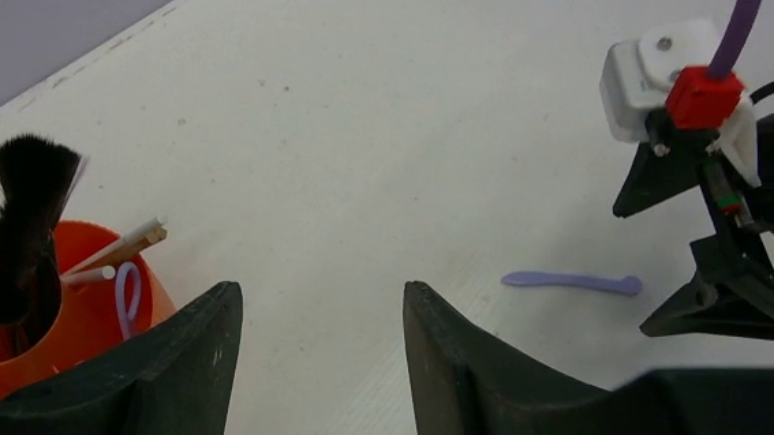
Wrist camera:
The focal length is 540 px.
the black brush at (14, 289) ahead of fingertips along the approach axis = 0.040 m
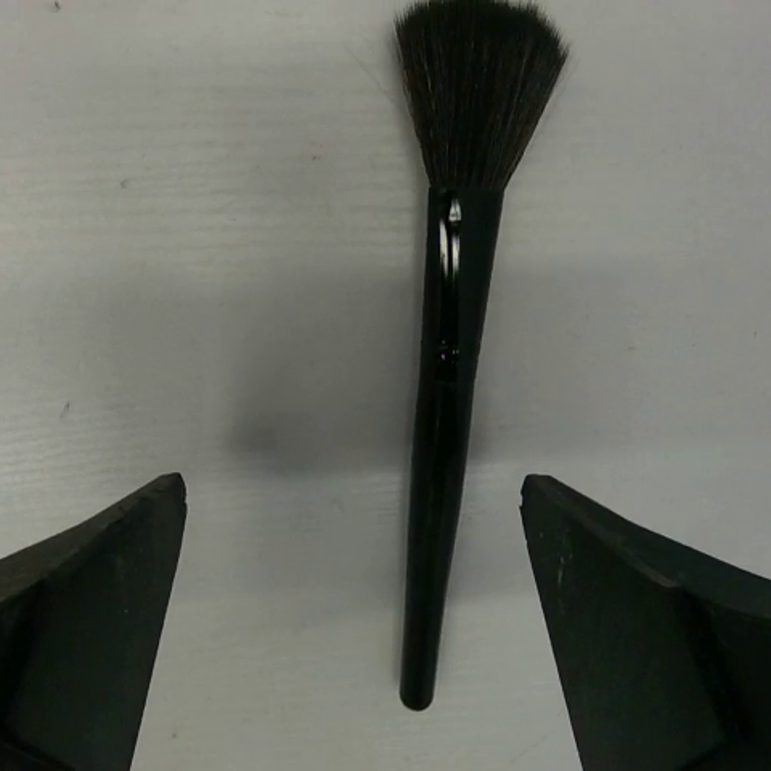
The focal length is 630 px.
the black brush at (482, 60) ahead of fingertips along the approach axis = 0.062 m
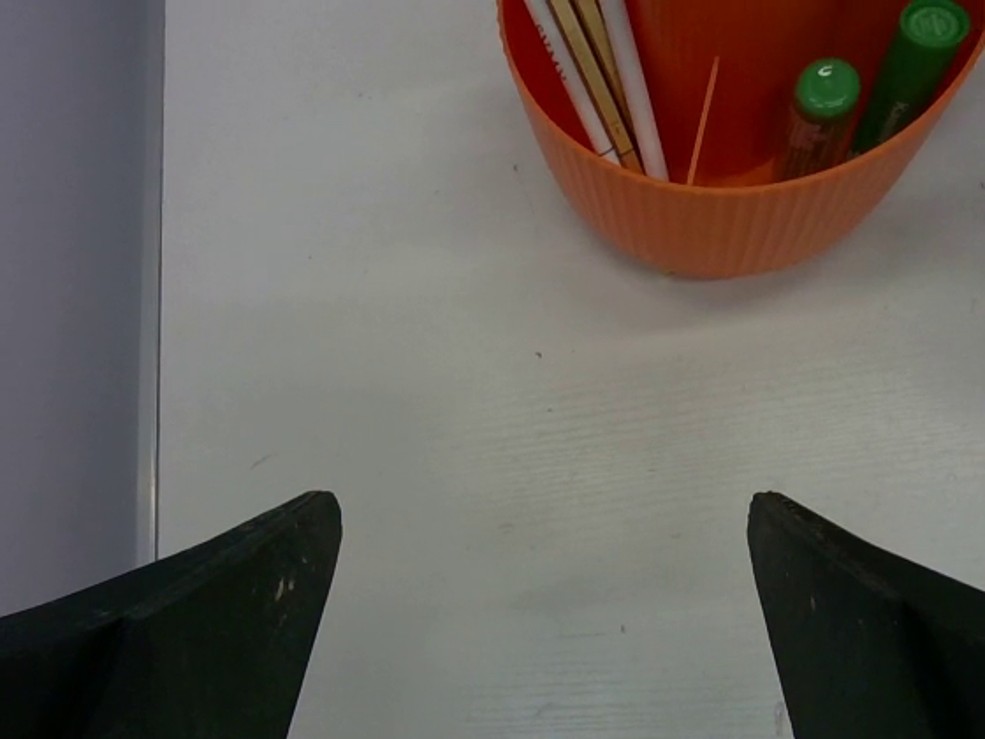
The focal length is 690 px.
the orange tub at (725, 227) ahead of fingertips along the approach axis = 0.099 m
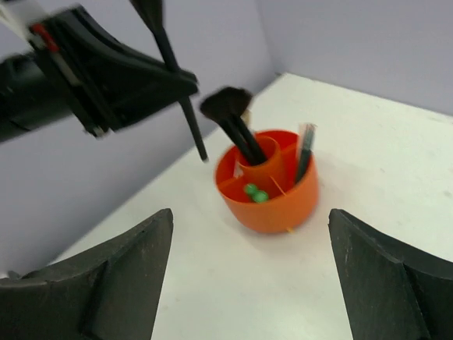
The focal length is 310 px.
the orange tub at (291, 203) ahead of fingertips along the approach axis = 0.159 m
